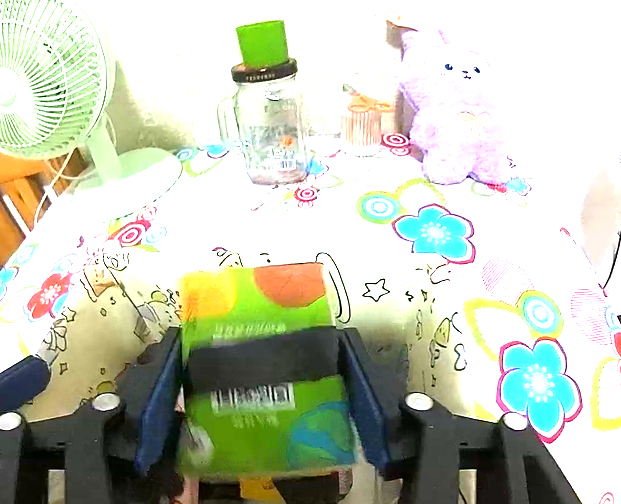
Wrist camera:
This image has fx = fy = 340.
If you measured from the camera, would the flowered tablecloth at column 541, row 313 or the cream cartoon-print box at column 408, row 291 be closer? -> the cream cartoon-print box
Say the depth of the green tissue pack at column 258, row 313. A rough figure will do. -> about 11 cm
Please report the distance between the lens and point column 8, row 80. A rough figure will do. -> about 20 cm
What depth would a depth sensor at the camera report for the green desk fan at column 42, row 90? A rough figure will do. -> about 22 cm
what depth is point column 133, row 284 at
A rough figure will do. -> about 18 cm
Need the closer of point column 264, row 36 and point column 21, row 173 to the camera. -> point column 264, row 36
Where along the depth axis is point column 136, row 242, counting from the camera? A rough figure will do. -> about 34 cm
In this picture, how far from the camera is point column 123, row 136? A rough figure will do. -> about 49 cm
